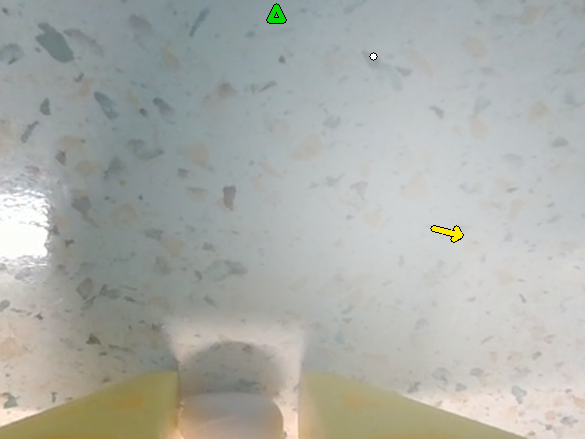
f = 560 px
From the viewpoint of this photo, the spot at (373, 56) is 69 millimeters away.
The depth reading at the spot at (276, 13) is 65 millimeters.
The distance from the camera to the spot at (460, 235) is 84 millimeters.
